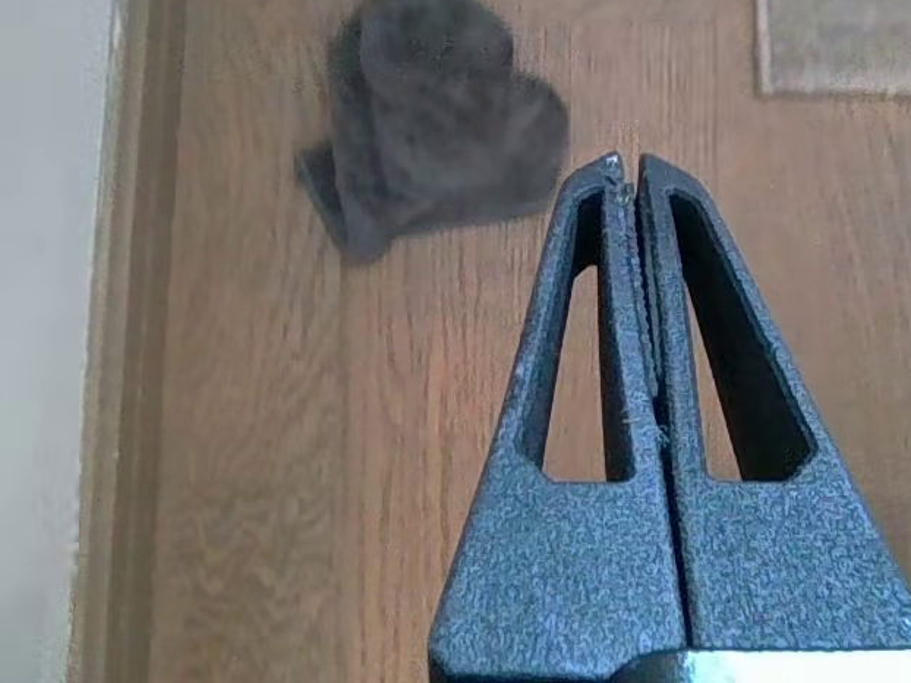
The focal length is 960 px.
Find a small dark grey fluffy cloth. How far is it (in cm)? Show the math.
Location: (440, 157)
Edge pixels: (316, 204), (513, 56)
Apparent size = √((513 − 316)² + (204 − 56)²) = 246 px
Actual size ≈ 16.7 cm
Depth = focal length × actual size / apparent size = 960 × 16.7 / 246 = 65.2 cm
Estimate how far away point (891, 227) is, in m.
0.652
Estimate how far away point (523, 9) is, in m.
0.661
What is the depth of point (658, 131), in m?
0.655
